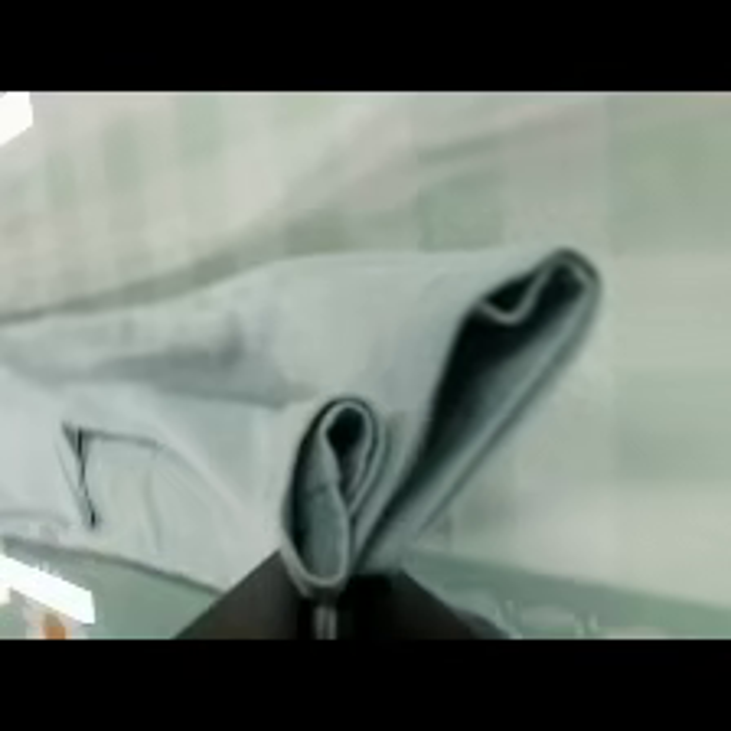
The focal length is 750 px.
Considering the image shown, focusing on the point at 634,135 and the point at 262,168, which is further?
the point at 262,168

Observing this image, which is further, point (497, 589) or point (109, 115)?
point (109, 115)

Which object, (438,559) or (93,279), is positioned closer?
(438,559)

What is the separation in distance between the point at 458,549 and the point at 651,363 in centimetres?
11.4

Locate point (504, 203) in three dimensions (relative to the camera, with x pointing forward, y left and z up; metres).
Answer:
(0.274, -0.068, 0.074)

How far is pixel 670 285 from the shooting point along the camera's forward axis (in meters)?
0.241

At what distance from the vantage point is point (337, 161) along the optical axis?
32.6cm

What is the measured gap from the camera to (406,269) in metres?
0.310

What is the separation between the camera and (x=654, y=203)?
0.781 feet

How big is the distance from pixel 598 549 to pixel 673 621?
0.110ft

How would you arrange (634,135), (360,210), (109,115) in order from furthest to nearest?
(109,115) > (360,210) > (634,135)

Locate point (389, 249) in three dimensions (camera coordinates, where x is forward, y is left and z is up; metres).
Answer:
(0.316, -0.031, 0.066)

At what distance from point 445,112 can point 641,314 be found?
0.106 meters

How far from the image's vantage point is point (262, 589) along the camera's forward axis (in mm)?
152

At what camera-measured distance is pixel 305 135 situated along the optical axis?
0.337 metres

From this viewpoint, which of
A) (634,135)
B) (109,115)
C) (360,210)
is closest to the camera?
(634,135)

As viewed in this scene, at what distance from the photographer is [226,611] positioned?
14.1 cm

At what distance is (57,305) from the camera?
0.530 meters

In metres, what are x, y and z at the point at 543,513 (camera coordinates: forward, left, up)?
(0.289, -0.087, -0.042)

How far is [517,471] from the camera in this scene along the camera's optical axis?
29.4 centimetres

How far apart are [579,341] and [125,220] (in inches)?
11.57

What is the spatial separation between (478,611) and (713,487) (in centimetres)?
11.2

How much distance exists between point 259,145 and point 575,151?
0.162 meters
